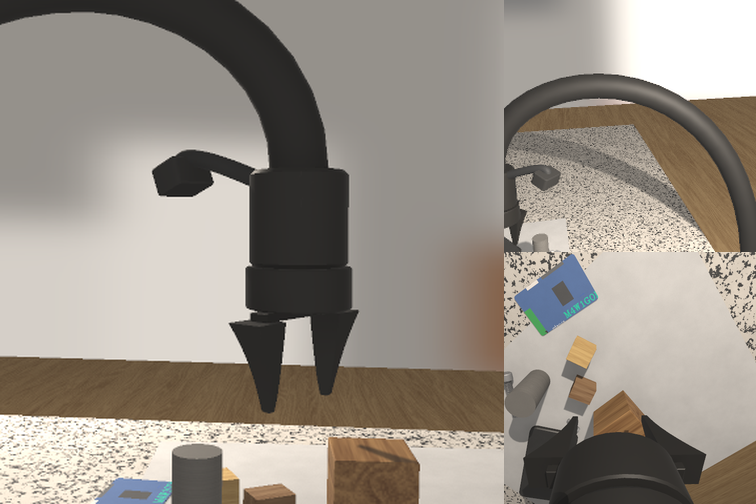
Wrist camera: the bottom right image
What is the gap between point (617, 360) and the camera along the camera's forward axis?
9.77 inches

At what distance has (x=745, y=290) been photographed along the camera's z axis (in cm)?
24.7

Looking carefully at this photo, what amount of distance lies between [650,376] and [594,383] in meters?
0.080

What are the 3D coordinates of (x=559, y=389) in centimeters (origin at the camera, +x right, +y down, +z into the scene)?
(-10.2, 1.6, 24.7)

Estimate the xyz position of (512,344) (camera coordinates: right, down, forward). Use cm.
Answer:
(-15.2, -4.4, 21.3)

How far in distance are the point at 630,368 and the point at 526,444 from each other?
8.15 inches

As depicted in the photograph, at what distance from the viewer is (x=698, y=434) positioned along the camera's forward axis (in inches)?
12.70

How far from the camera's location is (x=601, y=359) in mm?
243

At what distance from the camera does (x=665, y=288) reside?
0.743 ft

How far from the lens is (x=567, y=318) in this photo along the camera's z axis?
8.45 inches

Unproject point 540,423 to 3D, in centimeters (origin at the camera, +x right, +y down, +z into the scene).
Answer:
(-14.0, 7.1, 26.1)

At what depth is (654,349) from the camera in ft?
0.828

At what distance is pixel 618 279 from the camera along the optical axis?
0.212m

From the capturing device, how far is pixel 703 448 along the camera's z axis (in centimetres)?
33.6
